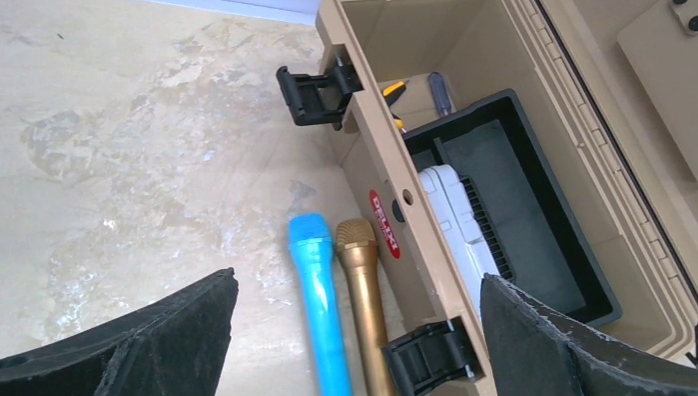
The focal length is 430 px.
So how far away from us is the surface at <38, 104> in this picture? 477 millimeters.
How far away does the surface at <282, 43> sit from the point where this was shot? 586 millimeters.
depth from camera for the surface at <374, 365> 440 millimeters.
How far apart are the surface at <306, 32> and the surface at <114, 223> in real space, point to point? 345 millimeters.
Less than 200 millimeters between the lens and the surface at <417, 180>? No.
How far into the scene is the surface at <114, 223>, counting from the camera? 454 millimeters.
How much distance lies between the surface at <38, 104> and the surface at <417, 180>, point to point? 411 millimeters.
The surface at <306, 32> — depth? 603 millimeters.
